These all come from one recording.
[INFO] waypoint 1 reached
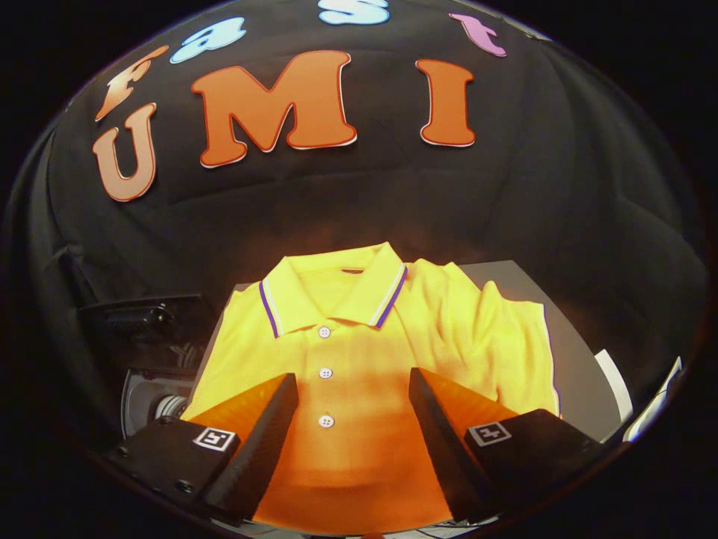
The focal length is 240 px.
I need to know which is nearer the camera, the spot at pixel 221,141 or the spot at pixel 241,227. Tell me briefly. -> Closer: the spot at pixel 221,141
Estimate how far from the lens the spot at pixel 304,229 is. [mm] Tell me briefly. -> That's 612 mm.
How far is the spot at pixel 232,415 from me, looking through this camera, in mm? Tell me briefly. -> Estimated at 87 mm.
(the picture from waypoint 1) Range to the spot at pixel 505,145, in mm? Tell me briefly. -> Approximately 496 mm.
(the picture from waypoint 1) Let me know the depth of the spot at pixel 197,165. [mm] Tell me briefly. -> That's 453 mm.
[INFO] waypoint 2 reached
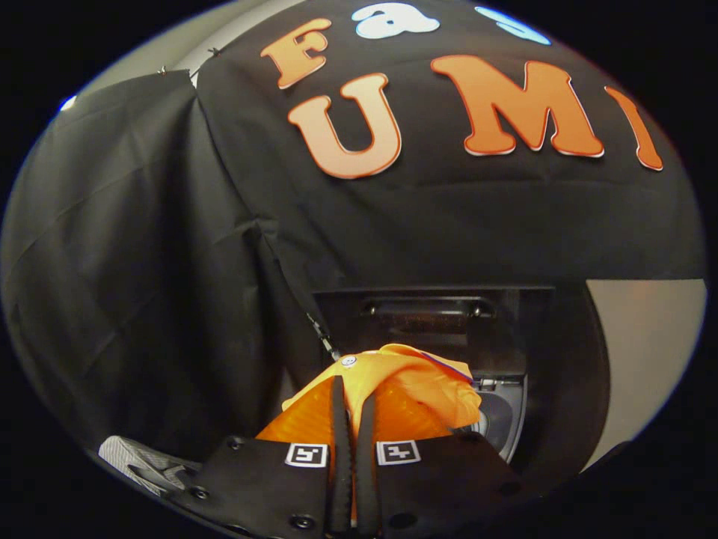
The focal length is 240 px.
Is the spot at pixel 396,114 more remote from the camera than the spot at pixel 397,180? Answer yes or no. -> No
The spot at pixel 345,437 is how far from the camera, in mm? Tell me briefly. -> It's 72 mm away.
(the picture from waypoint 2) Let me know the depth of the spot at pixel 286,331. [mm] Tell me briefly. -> Approximately 897 mm.
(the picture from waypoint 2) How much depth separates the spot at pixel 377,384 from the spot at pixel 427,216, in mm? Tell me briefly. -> Looks like 506 mm.
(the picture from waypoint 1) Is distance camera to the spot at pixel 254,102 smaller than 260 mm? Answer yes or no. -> No
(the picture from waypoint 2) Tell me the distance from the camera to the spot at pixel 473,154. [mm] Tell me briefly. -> Approximately 458 mm.
